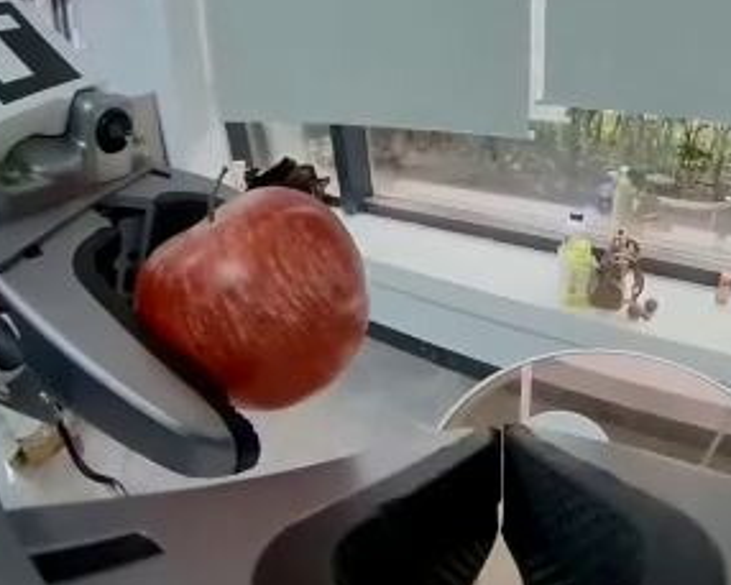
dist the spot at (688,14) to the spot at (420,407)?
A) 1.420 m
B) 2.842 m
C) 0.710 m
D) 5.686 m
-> A) 1.420 m
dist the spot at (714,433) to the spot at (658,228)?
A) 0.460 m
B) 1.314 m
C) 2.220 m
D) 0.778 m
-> D) 0.778 m
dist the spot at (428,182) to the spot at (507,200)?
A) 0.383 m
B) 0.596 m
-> A) 0.383 m
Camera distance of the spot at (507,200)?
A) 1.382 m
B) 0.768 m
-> A) 1.382 m
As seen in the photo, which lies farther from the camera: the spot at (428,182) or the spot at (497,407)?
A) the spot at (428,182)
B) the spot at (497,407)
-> A) the spot at (428,182)
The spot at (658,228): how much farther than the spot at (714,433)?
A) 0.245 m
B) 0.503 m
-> B) 0.503 m
